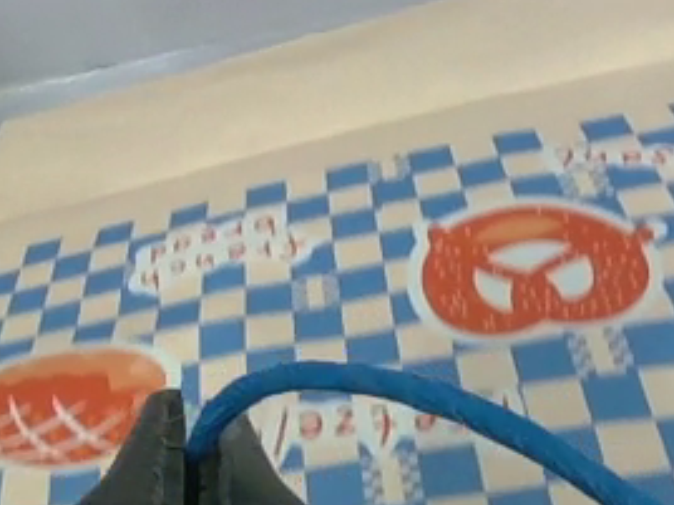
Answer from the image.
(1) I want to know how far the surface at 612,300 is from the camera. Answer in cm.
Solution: 26
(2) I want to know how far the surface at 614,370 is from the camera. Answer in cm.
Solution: 24
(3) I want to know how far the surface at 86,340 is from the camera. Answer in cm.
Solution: 30
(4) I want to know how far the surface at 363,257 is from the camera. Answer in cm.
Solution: 29
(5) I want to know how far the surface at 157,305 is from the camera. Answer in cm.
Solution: 30
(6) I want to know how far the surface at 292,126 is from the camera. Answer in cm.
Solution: 36
